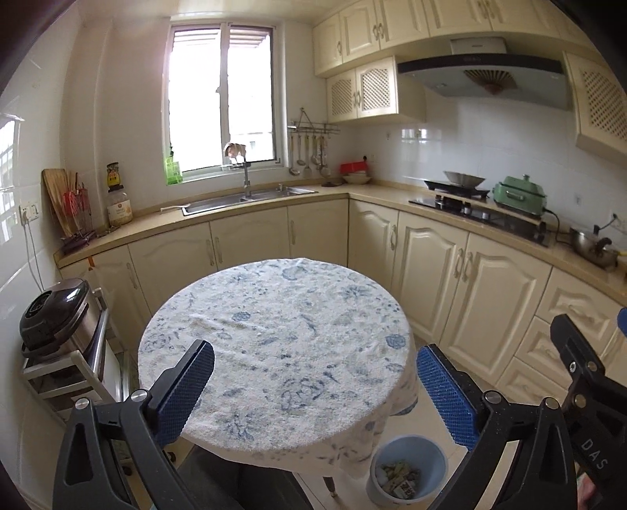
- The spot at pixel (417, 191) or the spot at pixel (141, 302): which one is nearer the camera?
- the spot at pixel (141, 302)
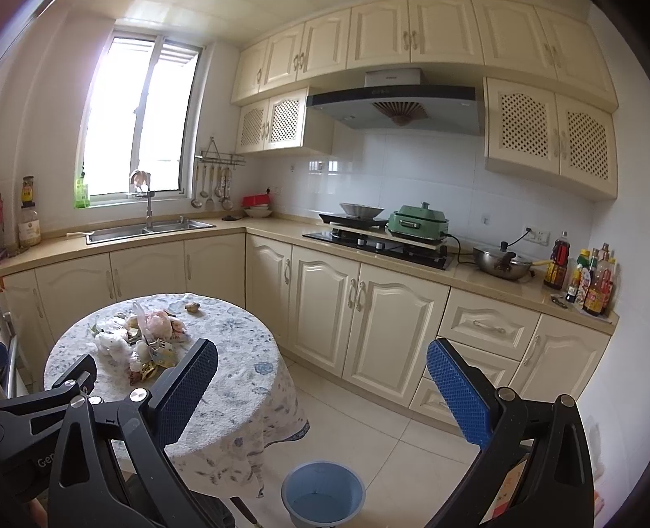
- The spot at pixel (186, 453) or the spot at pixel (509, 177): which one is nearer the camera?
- the spot at pixel (186, 453)
